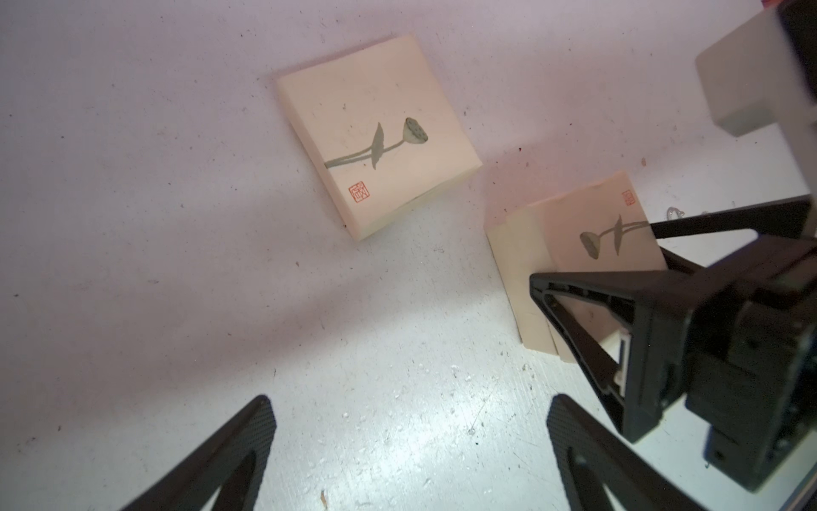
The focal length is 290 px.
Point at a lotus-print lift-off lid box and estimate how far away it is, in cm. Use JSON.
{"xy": [370, 112], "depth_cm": 15.9}
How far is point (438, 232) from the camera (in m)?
0.200
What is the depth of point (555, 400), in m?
0.093
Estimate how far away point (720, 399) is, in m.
0.096
